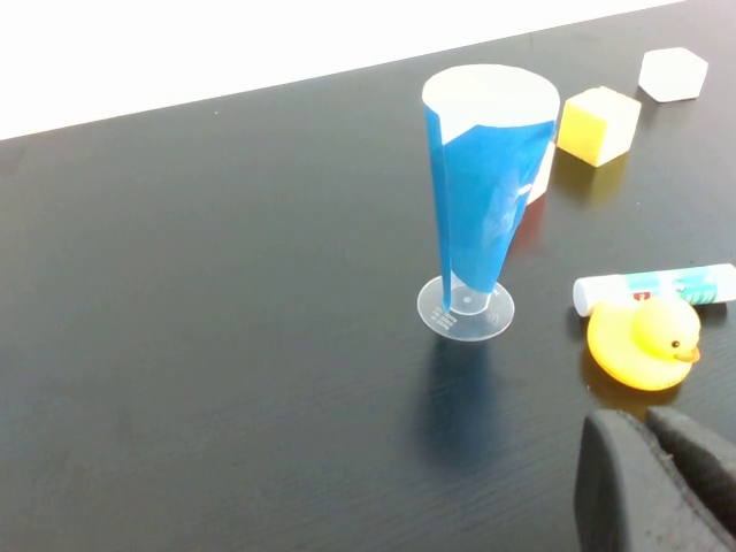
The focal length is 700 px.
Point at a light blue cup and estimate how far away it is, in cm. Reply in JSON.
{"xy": [491, 114], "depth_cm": 29.2}
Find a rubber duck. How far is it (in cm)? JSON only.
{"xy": [642, 342], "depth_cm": 31.9}
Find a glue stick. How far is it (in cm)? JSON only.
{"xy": [698, 284], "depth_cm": 36.3}
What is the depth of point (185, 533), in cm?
28.4
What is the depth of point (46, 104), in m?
0.56
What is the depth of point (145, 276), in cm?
41.0
